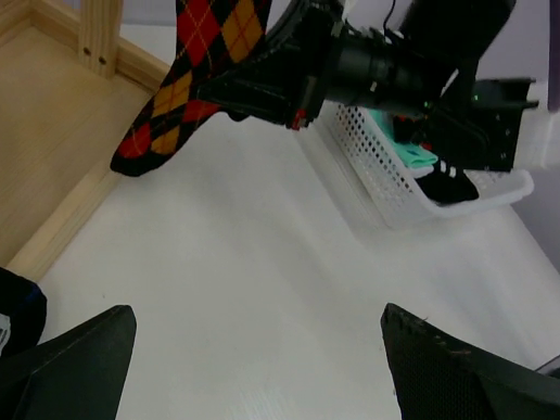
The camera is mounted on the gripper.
1. Horizontal alignment with the argyle sock near (192, 87) requires moving which way, left or right?
Left.
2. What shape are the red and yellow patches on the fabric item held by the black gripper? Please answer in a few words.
Diamond-shaped
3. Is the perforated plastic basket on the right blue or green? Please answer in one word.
White
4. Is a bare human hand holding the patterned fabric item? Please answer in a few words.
No, a robotic gripper is.
